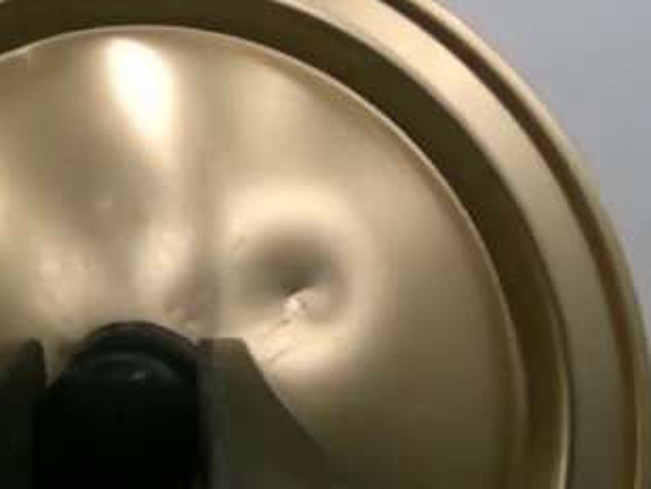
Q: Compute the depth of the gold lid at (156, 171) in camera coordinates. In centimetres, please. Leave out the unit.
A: 14.0
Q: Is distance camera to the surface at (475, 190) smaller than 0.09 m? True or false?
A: False
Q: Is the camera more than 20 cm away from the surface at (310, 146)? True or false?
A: False
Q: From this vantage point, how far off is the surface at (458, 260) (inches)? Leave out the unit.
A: 5.8
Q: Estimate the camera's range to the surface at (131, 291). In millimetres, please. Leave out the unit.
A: 139
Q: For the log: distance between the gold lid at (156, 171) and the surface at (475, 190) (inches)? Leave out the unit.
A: 2.2
